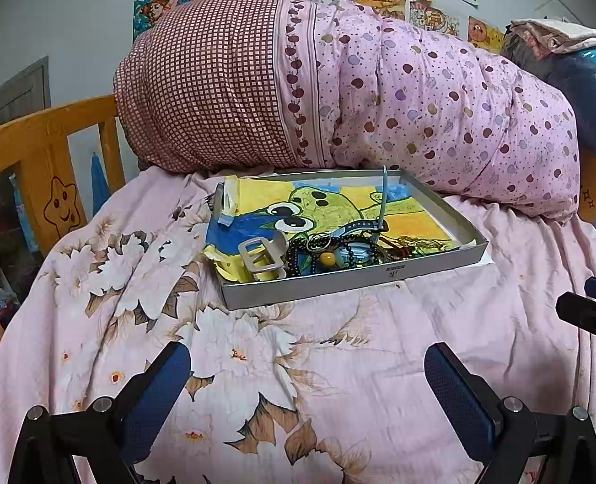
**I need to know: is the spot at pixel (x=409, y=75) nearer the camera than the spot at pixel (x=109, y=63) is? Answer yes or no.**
Yes

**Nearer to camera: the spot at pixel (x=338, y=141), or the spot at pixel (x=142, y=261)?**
The spot at pixel (x=142, y=261) is nearer.

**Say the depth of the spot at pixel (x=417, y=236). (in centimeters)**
It's 38.4 cm away.

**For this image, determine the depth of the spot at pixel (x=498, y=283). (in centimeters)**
Roughly 29.8 cm.

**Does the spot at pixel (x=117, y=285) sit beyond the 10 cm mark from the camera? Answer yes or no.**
Yes

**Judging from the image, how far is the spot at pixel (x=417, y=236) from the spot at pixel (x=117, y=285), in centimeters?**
roughly 39.4 cm

